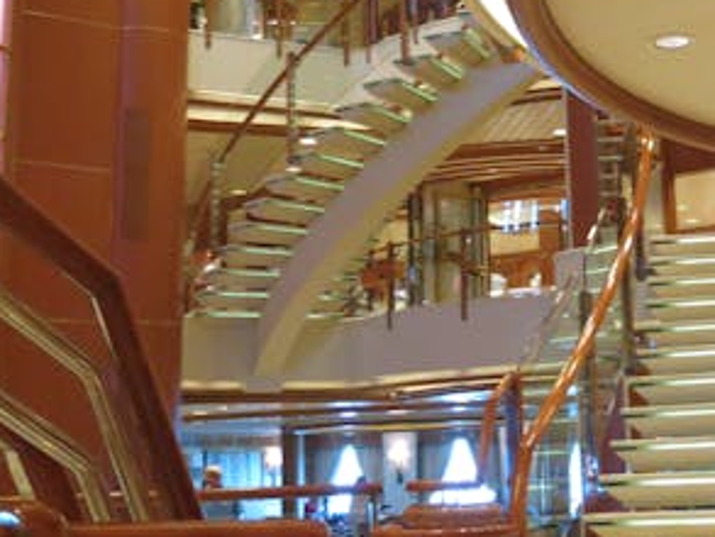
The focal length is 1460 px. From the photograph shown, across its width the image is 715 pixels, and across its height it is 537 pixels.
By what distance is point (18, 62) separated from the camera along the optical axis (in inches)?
333

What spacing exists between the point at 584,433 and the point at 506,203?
46.1 ft

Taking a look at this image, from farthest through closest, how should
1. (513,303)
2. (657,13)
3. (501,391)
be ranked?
(513,303), (501,391), (657,13)

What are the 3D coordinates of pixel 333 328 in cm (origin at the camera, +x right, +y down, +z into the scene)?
(-22, 56, 1409)

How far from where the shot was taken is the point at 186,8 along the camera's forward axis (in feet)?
29.7

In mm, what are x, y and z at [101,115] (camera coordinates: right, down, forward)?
(-1470, -890, 8664)

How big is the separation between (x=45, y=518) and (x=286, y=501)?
7.35m

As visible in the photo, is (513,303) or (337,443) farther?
(337,443)

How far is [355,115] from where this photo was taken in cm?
1337

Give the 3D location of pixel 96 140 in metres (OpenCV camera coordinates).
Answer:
(-1.49, -0.74, 8.63)

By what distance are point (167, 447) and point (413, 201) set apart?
18.3m

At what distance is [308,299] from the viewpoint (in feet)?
44.1

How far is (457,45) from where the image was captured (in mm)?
13066

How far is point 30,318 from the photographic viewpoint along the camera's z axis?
2249 mm

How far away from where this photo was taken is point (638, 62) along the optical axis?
5.56 metres

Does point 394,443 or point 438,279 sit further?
point 394,443

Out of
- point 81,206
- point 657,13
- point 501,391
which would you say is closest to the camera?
point 657,13

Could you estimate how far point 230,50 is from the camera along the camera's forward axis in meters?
16.2

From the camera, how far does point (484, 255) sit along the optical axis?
57.1 ft

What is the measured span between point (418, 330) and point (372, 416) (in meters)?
3.43

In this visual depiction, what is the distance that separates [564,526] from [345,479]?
43.2ft

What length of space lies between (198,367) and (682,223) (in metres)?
8.45

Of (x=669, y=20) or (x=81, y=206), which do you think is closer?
(x=669, y=20)
